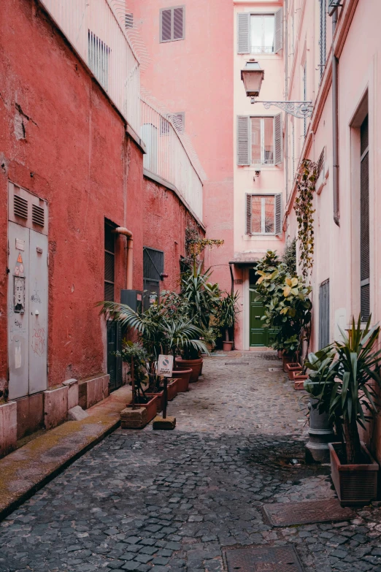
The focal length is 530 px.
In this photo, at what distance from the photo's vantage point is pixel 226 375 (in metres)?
11.6

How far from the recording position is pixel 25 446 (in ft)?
17.3

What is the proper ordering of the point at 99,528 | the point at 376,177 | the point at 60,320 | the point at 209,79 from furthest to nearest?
the point at 209,79 → the point at 60,320 → the point at 376,177 → the point at 99,528

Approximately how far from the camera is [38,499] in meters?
4.16

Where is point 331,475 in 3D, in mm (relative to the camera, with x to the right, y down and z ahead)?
(1217, 1643, 4605)

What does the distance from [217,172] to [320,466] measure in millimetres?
15169

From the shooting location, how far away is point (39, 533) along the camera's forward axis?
3.52 meters

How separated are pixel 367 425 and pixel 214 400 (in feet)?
13.9

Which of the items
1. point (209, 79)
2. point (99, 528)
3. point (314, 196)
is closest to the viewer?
point (99, 528)

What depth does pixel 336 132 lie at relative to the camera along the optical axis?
20.9 feet

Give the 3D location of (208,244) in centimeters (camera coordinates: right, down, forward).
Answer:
(58, -135, 1731)

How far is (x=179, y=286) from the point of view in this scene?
13773mm

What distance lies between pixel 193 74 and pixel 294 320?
11.7 meters

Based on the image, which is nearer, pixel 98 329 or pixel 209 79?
pixel 98 329

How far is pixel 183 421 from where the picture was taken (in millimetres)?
7000

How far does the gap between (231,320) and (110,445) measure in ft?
38.8

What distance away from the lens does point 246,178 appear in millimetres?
18703

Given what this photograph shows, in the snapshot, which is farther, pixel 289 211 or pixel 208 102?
pixel 208 102

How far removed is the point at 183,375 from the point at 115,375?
128cm

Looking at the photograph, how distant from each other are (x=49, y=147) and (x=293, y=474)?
439cm

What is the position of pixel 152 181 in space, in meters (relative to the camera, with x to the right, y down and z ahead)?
(-0.84, -2.33, 11.88)

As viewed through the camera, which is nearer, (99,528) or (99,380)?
(99,528)

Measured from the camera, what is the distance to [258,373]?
38.8 feet
